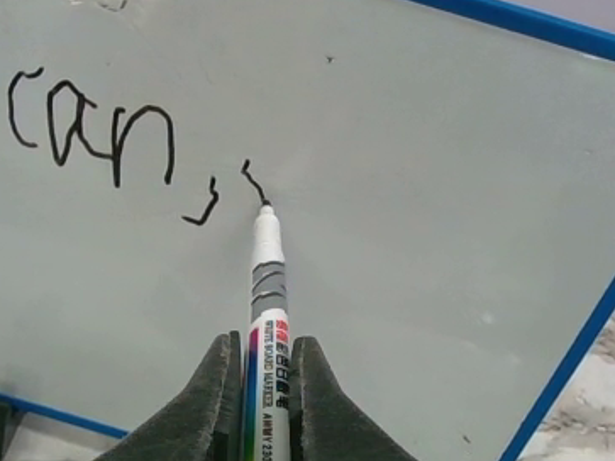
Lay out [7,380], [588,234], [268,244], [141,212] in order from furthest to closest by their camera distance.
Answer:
1. [7,380]
2. [141,212]
3. [588,234]
4. [268,244]

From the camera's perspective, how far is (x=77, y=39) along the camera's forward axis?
199 mm

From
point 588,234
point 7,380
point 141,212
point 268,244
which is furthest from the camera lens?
point 7,380

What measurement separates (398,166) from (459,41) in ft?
0.134

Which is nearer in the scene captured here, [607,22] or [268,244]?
[268,244]

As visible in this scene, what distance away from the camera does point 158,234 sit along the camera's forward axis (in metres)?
0.231

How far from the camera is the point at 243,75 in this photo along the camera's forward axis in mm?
198

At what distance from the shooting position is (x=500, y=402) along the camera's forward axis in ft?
0.798

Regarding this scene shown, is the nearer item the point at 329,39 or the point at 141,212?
the point at 329,39

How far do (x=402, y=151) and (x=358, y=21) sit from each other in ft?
0.133

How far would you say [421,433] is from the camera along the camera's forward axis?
256 millimetres

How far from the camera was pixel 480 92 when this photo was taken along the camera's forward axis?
19.0 centimetres

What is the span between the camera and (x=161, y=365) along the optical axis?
26.2 centimetres

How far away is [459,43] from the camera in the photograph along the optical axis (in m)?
0.184

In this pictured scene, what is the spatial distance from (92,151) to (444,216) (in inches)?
4.56

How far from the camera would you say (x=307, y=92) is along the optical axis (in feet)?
0.648

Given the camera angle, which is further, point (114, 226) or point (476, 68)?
point (114, 226)

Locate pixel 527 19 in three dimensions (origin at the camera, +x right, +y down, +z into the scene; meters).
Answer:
(0.059, -0.056, 0.180)

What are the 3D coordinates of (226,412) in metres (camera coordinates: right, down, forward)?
(-0.012, 0.028, 0.100)

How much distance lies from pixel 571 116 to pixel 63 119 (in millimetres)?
155

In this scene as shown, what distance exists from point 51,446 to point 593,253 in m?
0.239

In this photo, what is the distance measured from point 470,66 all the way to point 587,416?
0.812ft

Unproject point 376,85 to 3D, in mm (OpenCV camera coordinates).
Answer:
(20, -41, 194)
